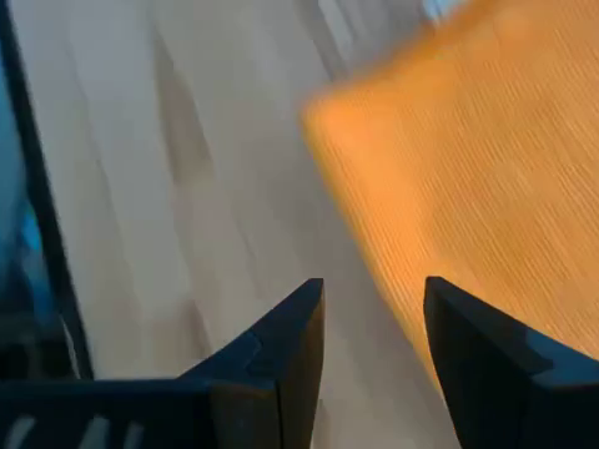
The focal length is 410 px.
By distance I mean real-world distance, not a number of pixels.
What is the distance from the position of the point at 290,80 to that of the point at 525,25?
0.124 m

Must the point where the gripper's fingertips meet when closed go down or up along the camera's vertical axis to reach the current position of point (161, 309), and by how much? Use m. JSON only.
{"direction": "down", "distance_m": 0.034}

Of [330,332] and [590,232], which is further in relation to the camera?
[330,332]

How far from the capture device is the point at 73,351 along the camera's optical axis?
28.3 cm

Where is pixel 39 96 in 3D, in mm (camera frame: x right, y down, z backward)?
(-199, -99, -332)

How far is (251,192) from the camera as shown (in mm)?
240

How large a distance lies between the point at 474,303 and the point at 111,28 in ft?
1.052

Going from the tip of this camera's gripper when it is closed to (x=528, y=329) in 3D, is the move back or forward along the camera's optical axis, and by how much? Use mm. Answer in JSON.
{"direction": "back", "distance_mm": 38}

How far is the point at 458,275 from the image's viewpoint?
0.567 feet

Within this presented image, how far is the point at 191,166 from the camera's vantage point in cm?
26.1

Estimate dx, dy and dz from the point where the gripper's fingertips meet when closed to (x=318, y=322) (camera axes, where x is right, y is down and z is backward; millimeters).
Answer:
(-17, 3, 18)

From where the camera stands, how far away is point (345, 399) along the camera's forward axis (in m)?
0.204

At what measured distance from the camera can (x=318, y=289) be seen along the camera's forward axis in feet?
0.320

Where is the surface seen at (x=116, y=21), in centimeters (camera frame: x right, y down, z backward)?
(-13.0, -14.5, -30.3)

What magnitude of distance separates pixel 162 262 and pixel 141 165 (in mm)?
68

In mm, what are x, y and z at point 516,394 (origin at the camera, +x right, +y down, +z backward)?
(33, 26, -58)

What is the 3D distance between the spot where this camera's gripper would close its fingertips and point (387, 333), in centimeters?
9.9

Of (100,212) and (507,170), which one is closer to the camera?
(507,170)

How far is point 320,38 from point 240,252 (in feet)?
0.427

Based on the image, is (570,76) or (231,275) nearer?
(570,76)

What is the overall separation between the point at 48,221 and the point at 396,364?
26.9cm

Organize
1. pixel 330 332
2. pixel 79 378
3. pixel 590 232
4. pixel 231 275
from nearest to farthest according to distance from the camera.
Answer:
pixel 590 232 → pixel 330 332 → pixel 231 275 → pixel 79 378

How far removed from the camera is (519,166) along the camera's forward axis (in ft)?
0.544

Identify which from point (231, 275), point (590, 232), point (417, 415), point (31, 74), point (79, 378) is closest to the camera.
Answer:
point (590, 232)

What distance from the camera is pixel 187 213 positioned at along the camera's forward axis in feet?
0.849

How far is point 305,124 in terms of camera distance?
213 mm
